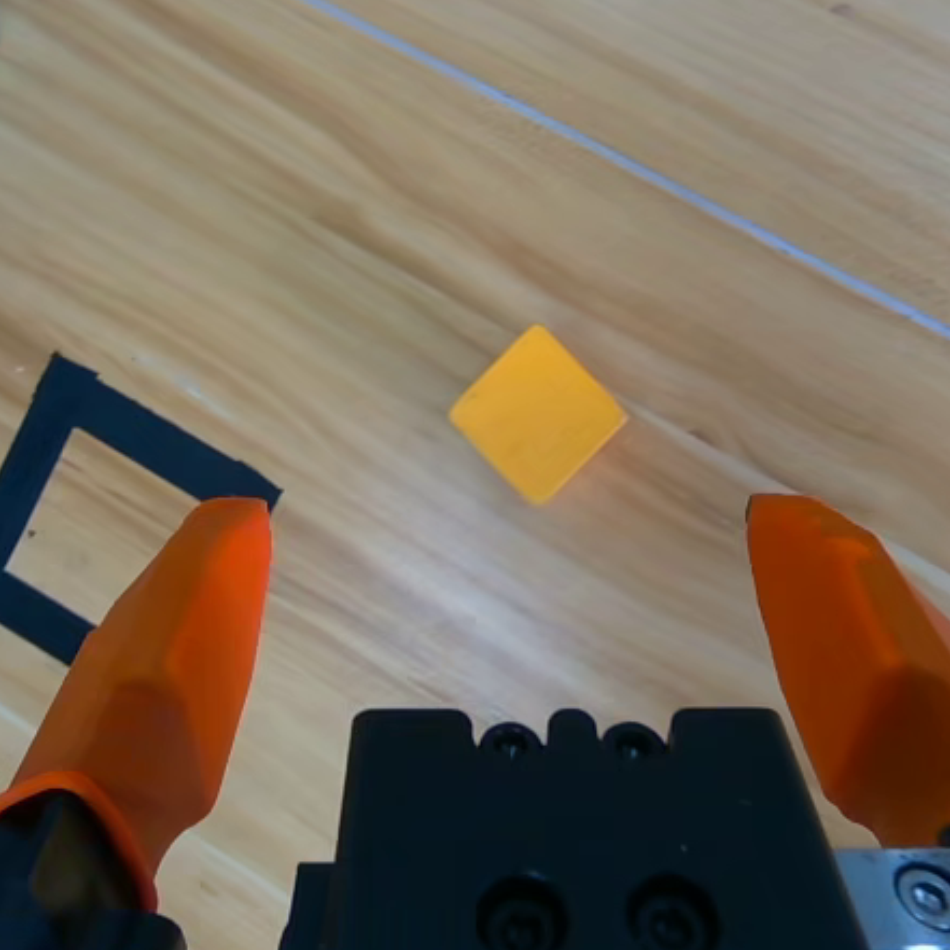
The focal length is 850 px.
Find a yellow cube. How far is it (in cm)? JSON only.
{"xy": [537, 412], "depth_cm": 24.6}
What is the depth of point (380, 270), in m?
0.292
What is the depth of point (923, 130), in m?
0.263
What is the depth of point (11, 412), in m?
0.317
